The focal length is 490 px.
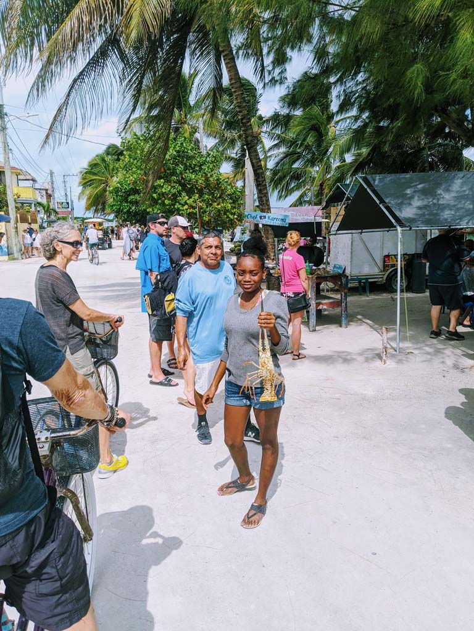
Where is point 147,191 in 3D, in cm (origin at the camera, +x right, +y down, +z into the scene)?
(-194, -268, 1071)

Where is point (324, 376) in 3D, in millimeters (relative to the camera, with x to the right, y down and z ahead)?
(1084, 750, 6102)

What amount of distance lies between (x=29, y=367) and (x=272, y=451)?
1.92 meters

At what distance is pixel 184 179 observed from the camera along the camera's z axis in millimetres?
14844

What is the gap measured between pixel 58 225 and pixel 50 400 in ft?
5.27

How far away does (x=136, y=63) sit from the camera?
32.6 feet

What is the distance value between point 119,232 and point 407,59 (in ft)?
160

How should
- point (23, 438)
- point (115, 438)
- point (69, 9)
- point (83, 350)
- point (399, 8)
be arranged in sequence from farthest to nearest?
point (69, 9) → point (399, 8) → point (115, 438) → point (83, 350) → point (23, 438)

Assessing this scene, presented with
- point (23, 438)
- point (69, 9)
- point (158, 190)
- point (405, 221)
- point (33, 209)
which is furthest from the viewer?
point (33, 209)

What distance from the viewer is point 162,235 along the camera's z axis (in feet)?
18.9

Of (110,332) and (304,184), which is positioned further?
(304,184)

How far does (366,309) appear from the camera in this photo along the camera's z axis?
10594 mm

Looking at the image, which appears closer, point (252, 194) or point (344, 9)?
point (344, 9)

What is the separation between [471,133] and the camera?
7941mm

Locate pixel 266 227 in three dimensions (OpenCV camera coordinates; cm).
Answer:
(64, -193, 1078)

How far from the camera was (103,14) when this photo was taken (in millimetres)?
8531

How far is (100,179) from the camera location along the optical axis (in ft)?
148

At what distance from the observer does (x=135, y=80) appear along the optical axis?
10141 mm

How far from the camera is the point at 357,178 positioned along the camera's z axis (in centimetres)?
757

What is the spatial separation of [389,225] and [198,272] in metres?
6.34

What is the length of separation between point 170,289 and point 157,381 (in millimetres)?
1127

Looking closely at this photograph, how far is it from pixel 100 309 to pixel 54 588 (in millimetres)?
9544

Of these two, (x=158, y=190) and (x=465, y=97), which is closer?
(x=465, y=97)
